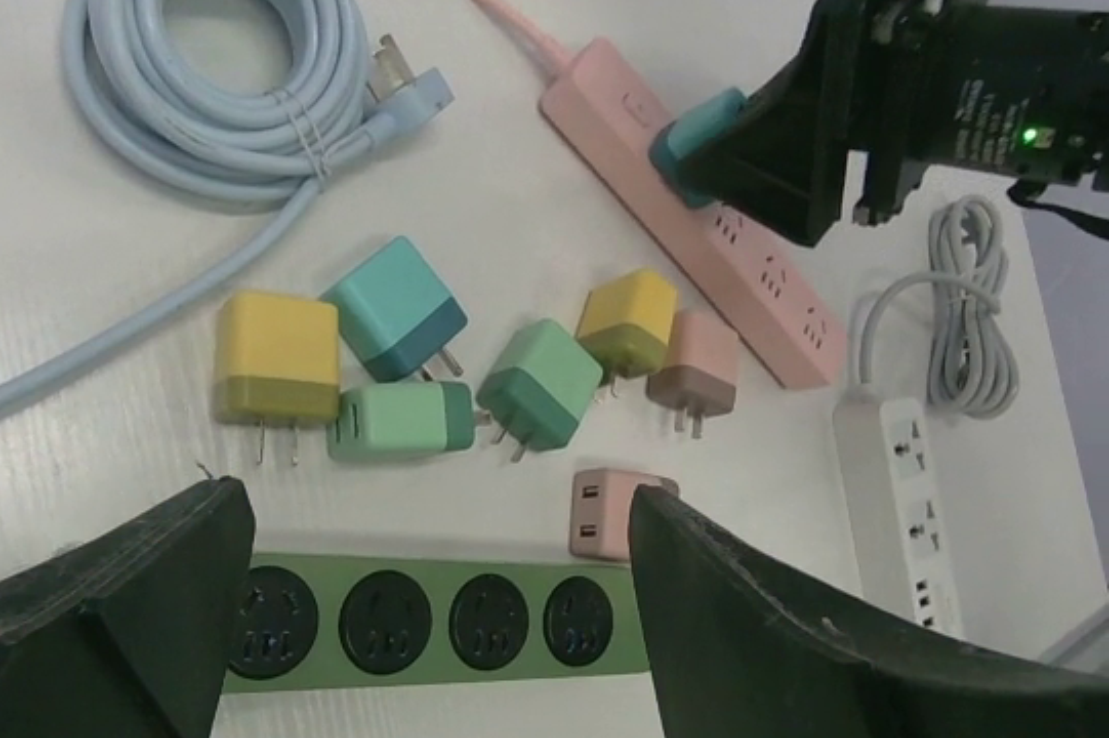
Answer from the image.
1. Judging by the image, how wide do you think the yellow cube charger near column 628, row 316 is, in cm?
About 4.3 centimeters.
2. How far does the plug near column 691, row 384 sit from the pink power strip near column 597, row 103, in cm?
About 14.3 centimeters.
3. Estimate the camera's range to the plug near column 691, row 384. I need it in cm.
About 39.5 centimeters.
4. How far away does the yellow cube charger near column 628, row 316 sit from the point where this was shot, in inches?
About 14.2 inches.
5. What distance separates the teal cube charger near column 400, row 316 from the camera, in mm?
About 312 millimeters.
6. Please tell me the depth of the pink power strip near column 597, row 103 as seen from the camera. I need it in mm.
About 381 millimeters.
